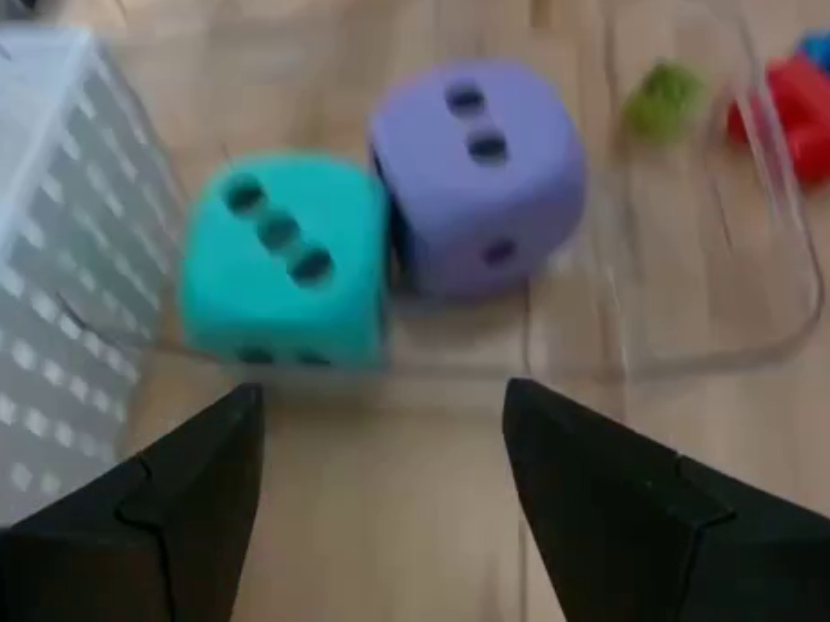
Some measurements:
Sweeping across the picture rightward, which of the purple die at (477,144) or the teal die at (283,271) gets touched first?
the teal die
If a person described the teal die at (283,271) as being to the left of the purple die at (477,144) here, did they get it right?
yes
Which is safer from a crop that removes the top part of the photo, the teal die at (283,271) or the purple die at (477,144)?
the teal die
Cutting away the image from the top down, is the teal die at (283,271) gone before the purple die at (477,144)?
no
